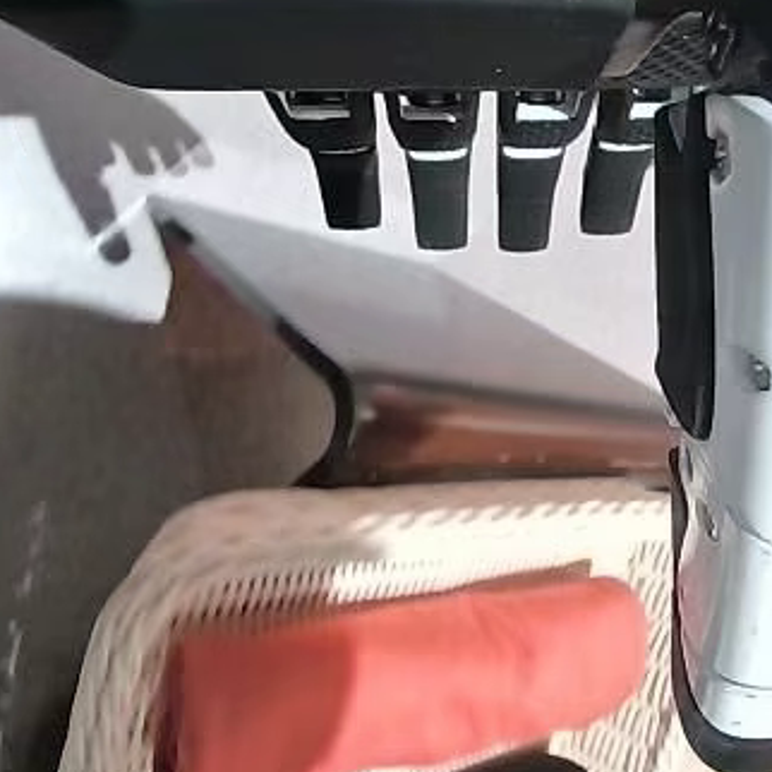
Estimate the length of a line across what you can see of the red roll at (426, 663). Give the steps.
Physical size ≈ 21.4 cm
Endpoints: (156, 759), (636, 589)
Apparent size = √((636 − 156)² + (759 − 589)²) = 509 px
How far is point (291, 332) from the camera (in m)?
0.336
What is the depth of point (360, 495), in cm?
26.5
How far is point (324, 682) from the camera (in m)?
0.269
